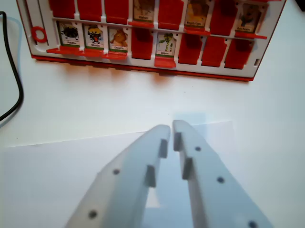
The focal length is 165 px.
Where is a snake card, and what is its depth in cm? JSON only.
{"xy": [166, 44], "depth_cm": 21.9}
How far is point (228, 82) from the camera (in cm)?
24.3
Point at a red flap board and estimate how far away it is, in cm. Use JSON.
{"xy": [143, 68], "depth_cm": 23.4}
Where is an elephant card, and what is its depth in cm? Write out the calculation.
Location: (144, 9)
Endpoints: (133, 12), (154, 12)
Apparent span = 154 - 133 = 21 px
Real span ≈ 2.4 cm
Distance from the camera = focal length · real span / apparent span = 165 · 2.4 / 21 = 18.9 cm
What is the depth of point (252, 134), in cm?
22.6
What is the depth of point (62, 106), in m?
0.221
